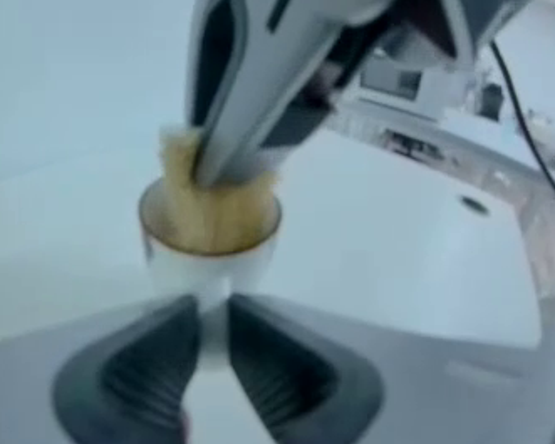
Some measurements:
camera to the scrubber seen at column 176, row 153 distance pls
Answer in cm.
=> Roughly 11 centimetres from the viewpoint.
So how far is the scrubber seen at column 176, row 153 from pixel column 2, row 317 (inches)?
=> Close to 7 inches.
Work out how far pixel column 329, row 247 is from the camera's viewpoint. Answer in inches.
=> Roughly 11 inches.
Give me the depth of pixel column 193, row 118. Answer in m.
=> I'd say 0.12 metres.
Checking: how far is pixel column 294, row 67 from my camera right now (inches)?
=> The depth is 3 inches.
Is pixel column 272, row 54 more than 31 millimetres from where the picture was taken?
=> yep
